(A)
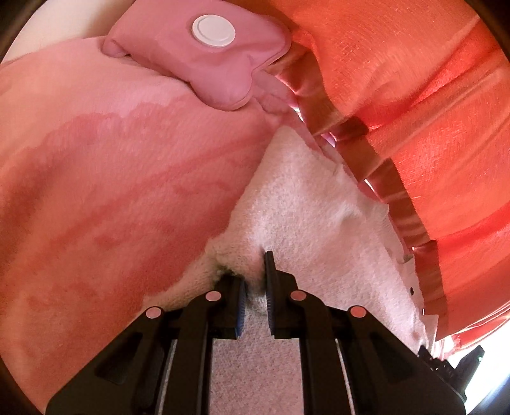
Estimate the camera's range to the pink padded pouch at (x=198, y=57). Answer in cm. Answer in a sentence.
The range from the camera to the pink padded pouch at (x=198, y=57) is 15.8 centimeters.
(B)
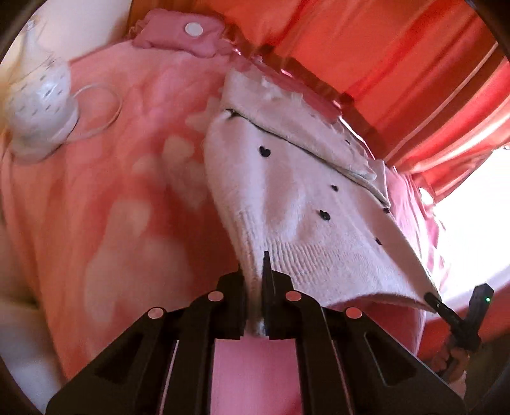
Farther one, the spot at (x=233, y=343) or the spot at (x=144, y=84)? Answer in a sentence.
Comparing the spot at (x=233, y=343) with the spot at (x=144, y=84), the object at greater depth is the spot at (x=144, y=84).
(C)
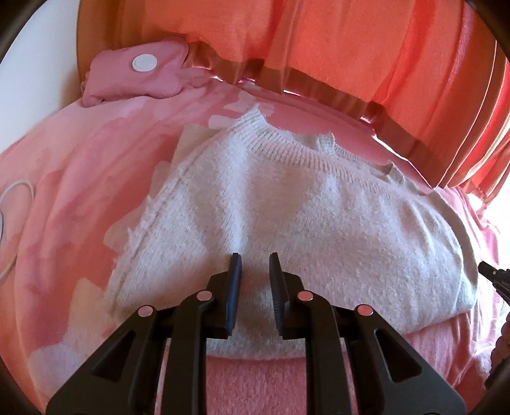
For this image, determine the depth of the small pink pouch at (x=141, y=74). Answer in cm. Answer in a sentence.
The distance between the lens and the small pink pouch at (x=141, y=74) is 26.4 centimeters.
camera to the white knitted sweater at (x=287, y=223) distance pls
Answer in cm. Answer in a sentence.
The camera is separated from the white knitted sweater at (x=287, y=223) by 14.6 centimeters.
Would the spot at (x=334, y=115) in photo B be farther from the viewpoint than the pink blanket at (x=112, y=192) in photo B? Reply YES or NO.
YES
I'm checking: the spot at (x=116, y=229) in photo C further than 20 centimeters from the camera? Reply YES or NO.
NO
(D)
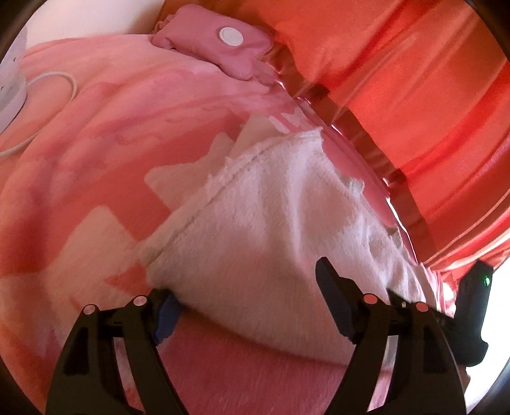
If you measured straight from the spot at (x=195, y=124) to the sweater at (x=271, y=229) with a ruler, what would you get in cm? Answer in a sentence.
The estimated distance from the sweater at (x=271, y=229) to the spot at (x=195, y=124) is 13.5 centimeters.
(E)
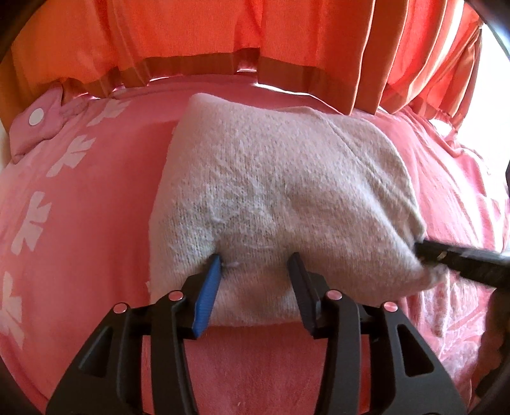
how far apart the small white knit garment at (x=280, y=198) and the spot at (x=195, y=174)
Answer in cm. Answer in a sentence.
The distance of the small white knit garment at (x=280, y=198) from the spot at (x=195, y=174) is about 5.8 centimeters.
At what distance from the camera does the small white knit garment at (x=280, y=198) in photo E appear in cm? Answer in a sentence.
The small white knit garment at (x=280, y=198) in photo E appears at a camera distance of 12.7 centimeters.
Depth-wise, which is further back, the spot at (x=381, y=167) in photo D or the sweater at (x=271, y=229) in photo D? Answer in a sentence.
As for the spot at (x=381, y=167) in photo D and the sweater at (x=271, y=229) in photo D, the farther away is the spot at (x=381, y=167) in photo D.
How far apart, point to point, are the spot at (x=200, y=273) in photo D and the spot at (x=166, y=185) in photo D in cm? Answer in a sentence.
The vector from the spot at (x=200, y=273) in photo D to the spot at (x=166, y=185) in photo D has a length of 7.1 centimeters.
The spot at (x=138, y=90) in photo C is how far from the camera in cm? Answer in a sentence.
The depth of the spot at (x=138, y=90) in photo C is 27.6 centimeters.
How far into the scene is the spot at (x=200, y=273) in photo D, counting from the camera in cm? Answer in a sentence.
The distance from the camera to the spot at (x=200, y=273) in photo D is 9.8 centimeters.
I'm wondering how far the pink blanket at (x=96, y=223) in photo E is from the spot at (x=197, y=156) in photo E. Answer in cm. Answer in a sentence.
The real-world distance between the spot at (x=197, y=156) in photo E and the pink blanket at (x=96, y=223) in photo E is approximately 14.3 centimeters.
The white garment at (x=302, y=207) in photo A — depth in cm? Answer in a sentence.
The camera is separated from the white garment at (x=302, y=207) in photo A by 17.3 centimeters.
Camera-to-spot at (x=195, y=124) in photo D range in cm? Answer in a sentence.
The camera's distance to the spot at (x=195, y=124) in photo D comes out to 18.5 centimeters.
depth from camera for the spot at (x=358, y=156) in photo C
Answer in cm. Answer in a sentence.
From the lens, the spot at (x=358, y=156) in photo C is about 31.7 centimeters away.
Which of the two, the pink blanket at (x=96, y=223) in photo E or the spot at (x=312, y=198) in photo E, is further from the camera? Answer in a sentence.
Of the pink blanket at (x=96, y=223) in photo E and the spot at (x=312, y=198) in photo E, the more distant from the viewpoint is the pink blanket at (x=96, y=223) in photo E.
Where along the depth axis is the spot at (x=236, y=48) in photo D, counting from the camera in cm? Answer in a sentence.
As far as I can tell, the spot at (x=236, y=48) in photo D is 29.1 centimeters from the camera.
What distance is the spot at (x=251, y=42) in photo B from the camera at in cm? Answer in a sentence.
The z-distance from the camera to the spot at (x=251, y=42) in photo B is 43.8 centimeters.
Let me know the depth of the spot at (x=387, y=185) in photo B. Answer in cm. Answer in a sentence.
The range from the camera to the spot at (x=387, y=185) in photo B is 57.9 centimeters.
